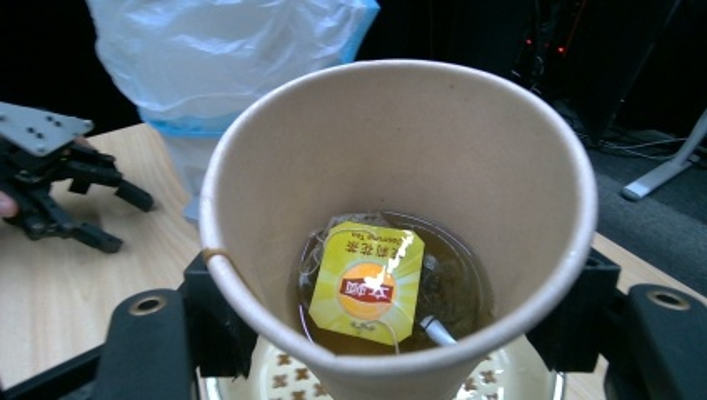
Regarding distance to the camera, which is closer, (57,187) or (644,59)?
(57,187)

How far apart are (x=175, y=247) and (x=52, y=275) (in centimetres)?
11.4

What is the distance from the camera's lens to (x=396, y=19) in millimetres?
1389

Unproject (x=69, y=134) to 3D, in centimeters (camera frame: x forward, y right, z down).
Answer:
(33.4, -26.3, -6.1)

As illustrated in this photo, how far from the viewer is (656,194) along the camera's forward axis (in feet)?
4.868

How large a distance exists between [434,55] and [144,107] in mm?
1517

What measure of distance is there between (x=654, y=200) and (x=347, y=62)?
1.684 metres

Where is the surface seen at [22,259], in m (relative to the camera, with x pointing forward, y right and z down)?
(0.366, -0.336, 0.061)

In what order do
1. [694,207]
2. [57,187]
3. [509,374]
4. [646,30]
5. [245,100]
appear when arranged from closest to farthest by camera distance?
[509,374]
[245,100]
[57,187]
[646,30]
[694,207]

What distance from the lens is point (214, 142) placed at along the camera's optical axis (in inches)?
12.47

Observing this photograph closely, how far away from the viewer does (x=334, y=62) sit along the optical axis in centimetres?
29.5

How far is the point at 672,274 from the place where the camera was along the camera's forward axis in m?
1.185

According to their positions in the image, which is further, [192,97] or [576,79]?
[576,79]

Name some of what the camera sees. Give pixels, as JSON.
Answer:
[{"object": "shiny yellow tea-bag tag", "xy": [367, 282]}]

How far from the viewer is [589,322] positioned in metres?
0.070

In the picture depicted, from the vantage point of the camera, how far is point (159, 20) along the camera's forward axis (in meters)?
0.248

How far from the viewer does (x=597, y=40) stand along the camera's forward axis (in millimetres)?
1628

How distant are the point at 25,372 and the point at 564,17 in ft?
7.287
